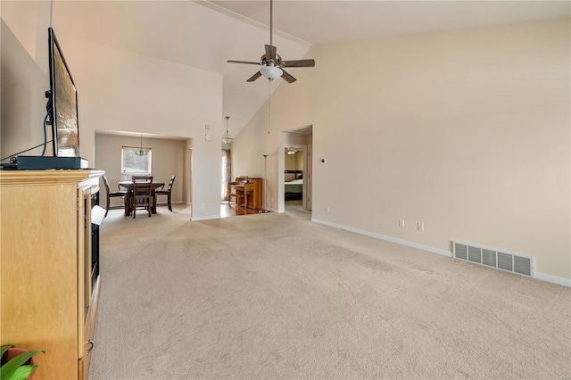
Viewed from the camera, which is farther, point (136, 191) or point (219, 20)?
point (136, 191)

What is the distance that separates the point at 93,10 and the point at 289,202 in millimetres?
7140

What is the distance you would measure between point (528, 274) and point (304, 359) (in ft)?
9.46

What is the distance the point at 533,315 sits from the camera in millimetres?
1934

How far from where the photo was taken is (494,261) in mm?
2963

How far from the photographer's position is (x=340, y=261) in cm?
307

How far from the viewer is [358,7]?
3.36 metres

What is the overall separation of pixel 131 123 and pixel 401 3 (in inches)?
196

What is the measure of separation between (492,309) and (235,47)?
5661mm

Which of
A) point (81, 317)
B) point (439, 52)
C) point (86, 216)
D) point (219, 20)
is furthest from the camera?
point (219, 20)

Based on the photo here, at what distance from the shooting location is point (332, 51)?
5.06 metres

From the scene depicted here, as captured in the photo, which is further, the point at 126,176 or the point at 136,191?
the point at 126,176

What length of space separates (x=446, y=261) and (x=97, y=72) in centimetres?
653

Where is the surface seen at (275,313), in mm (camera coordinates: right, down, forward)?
(-80, 968, 1920)

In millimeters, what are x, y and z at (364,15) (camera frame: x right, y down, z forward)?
(1146, -2531, 3557)

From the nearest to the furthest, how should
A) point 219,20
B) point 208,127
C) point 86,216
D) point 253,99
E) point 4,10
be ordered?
1. point 86,216
2. point 4,10
3. point 219,20
4. point 208,127
5. point 253,99

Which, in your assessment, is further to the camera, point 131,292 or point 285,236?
point 285,236

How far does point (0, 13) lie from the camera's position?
1815 millimetres

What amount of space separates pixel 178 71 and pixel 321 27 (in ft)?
10.4

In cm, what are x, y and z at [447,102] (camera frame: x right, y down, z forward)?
(222, -121, 336)

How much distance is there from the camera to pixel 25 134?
2.26m

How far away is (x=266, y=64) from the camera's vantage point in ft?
9.77

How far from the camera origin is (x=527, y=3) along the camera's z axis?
7.99 ft
